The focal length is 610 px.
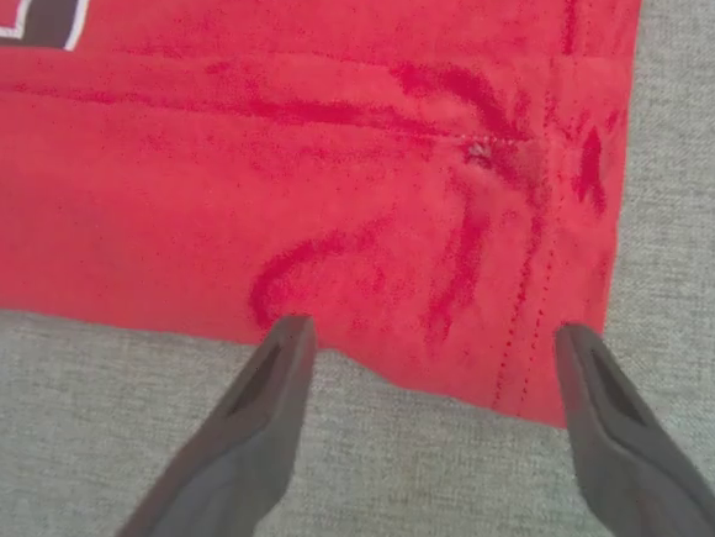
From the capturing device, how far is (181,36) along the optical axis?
0.16 metres

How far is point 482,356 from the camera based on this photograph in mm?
128

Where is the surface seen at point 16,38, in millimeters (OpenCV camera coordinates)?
(-93, -63, 175)

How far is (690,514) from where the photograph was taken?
0.07m

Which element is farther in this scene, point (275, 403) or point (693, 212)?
point (693, 212)

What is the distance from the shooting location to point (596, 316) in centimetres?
12.9

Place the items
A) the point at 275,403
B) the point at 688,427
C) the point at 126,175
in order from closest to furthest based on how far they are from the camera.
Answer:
the point at 275,403
the point at 688,427
the point at 126,175

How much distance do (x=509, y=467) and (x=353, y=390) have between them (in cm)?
3.9

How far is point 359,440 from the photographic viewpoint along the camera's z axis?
0.14 metres

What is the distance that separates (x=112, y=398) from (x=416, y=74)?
0.11 metres

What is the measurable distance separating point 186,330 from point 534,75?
101 mm

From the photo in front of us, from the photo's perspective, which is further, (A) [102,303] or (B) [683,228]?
(A) [102,303]

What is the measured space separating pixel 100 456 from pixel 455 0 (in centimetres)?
14.2

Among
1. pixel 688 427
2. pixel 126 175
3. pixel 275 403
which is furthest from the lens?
pixel 126 175

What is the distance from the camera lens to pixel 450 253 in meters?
0.13

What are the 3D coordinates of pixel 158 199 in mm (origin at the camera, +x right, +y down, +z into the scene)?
(-46, -16, 147)

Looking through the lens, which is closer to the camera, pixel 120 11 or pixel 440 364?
pixel 440 364

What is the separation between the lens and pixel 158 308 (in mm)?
149

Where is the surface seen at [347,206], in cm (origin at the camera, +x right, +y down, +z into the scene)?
(-0.2, -1.4, 14.0)

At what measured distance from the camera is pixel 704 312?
12.8 centimetres

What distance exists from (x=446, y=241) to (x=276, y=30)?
0.07 m

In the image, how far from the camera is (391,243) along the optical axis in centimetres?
13.6

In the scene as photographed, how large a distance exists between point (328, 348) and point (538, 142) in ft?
0.22
